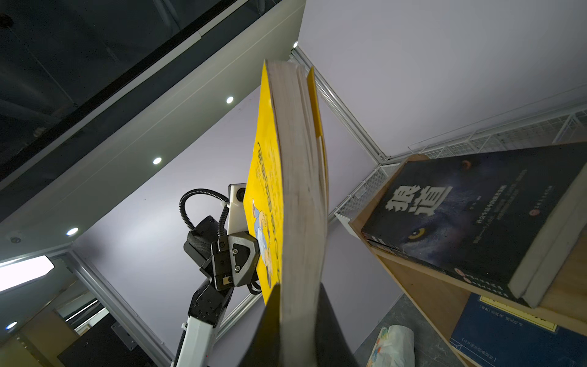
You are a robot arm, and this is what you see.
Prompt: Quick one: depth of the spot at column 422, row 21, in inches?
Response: 16.3 inches

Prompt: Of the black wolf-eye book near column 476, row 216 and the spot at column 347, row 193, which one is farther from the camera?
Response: the spot at column 347, row 193

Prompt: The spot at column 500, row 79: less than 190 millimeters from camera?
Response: no

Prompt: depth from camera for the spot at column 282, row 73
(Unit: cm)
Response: 8.6 centimeters

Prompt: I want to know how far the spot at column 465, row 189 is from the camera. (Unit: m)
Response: 0.238 meters

